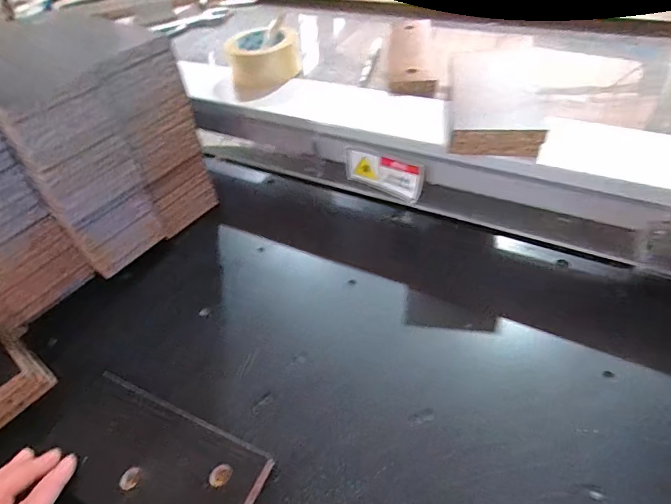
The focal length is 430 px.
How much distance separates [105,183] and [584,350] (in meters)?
0.51

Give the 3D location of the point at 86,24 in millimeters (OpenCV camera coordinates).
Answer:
(-454, -415, 778)

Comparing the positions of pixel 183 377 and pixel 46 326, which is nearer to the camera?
pixel 183 377

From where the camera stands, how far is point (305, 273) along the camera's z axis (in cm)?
50.4

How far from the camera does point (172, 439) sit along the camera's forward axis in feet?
1.22

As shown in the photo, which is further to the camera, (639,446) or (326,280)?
(326,280)

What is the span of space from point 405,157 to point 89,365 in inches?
15.97

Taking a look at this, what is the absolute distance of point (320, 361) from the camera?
42.4 centimetres

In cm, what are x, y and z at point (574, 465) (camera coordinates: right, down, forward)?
(18.5, 16.6, 33.1)

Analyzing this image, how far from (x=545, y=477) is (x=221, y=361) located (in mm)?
304

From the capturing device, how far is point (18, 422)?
0.41 meters

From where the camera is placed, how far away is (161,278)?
51.9 cm

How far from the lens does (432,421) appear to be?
0.37 metres

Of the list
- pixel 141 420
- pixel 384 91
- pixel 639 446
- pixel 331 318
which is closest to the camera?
pixel 639 446

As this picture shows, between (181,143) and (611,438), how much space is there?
20.87 inches

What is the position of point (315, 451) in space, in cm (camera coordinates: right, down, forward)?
(-1.7, 16.9, 36.2)

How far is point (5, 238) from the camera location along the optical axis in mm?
435

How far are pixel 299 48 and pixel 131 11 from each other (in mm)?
466

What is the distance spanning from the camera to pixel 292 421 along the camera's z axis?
38.4 cm

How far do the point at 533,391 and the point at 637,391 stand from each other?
84 millimetres

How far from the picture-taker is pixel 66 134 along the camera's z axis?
1.334 ft

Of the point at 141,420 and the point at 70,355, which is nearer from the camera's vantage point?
the point at 141,420

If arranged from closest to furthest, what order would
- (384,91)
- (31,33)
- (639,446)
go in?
(639,446) < (384,91) < (31,33)
